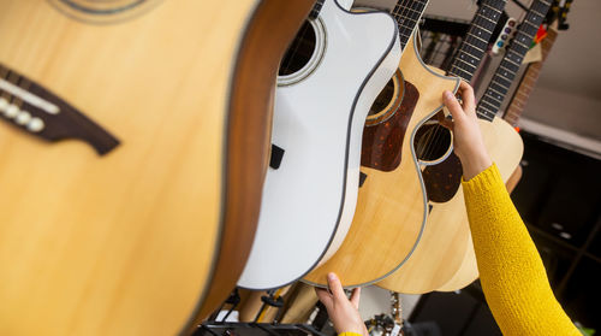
Operator: Camera-to-guitar body near (x=391, y=182) range? [cm]
Robot: 93.5 cm
Operator: does the point at (x=126, y=76) sit further than 130 cm away from the lens
Yes or no?
Robot: no
Operator: Now find how far the guitar neck near (x=529, y=81) is from the acoustic guitar near (x=513, y=119). [cm]
Robot: 12.4 cm
Operator: The point at (x=11, y=261) or the guitar neck near (x=529, y=81), farther from camera?
Robot: the guitar neck near (x=529, y=81)
Operator: depth of the acoustic guitar near (x=513, y=119)
[cm]
Robot: 164.3 cm
Operator: What depth would a depth sensor at the camera report for the point at (x=400, y=152)? [cm]
Robot: 93.1 cm
Operator: distance from camera to the point at (x=403, y=96)? [cm]
Robot: 93.2 cm
Operator: How far is the point at (x=403, y=96) located from the guitar body near (x=391, y=182)? [cm]
Robot: 14.5 cm
